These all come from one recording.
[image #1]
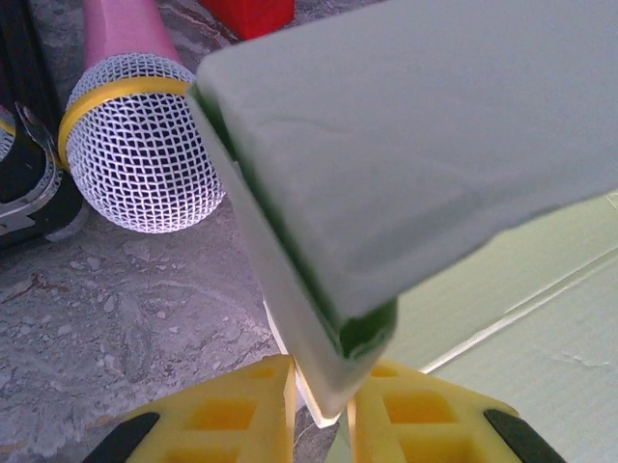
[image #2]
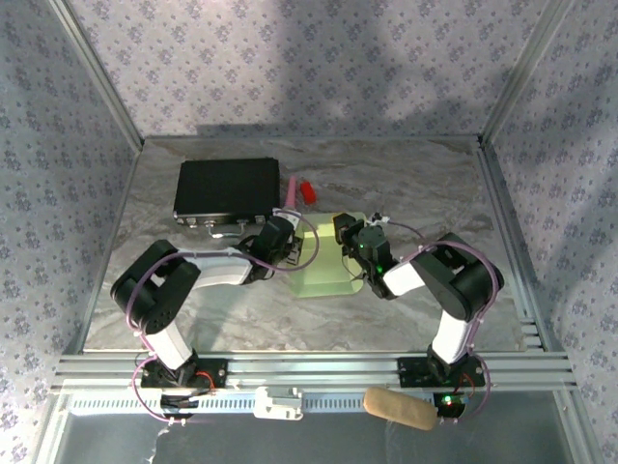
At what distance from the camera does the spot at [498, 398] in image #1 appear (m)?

0.127 m

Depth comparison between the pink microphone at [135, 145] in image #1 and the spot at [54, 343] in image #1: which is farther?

the spot at [54, 343] in image #1

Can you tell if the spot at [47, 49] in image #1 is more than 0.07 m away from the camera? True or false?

true

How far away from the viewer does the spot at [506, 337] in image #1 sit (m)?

0.136 m

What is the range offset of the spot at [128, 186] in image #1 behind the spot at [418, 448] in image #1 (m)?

0.046 m

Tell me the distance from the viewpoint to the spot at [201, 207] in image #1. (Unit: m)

0.120 m

